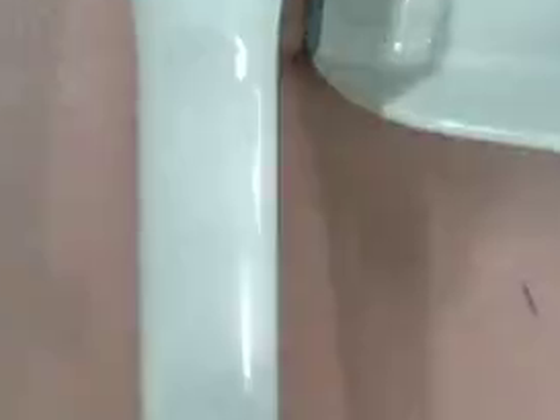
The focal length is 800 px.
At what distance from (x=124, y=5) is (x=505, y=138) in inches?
3.49

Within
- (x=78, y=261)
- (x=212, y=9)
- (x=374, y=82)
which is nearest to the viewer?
(x=212, y=9)

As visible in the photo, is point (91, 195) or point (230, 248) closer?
point (230, 248)

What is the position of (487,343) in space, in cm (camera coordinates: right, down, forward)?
(5.4, 3.5, 20.8)

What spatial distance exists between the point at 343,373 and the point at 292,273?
32mm

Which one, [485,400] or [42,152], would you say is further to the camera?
[485,400]

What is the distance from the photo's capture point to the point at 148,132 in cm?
12.6

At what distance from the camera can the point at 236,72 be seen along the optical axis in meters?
0.124

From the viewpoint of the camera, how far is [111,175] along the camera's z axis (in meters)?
0.195

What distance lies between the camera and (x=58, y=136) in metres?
0.192

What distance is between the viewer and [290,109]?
0.191 m

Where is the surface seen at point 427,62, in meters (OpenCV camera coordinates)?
(0.034, -0.034, 0.184)

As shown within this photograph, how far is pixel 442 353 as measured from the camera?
0.210m

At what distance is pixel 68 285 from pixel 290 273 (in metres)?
0.058

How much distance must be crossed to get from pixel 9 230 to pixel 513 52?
130 millimetres

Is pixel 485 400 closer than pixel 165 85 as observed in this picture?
No

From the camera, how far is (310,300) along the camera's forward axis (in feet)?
0.677

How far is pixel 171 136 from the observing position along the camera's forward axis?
0.125 meters

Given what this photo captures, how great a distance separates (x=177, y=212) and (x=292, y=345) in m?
0.095

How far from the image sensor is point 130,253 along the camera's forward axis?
203 mm

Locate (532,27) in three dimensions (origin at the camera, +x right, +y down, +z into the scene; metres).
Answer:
(0.057, -0.041, 0.183)

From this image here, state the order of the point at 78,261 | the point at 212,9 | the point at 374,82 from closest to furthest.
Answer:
the point at 212,9 < the point at 374,82 < the point at 78,261

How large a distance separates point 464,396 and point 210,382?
0.360 feet
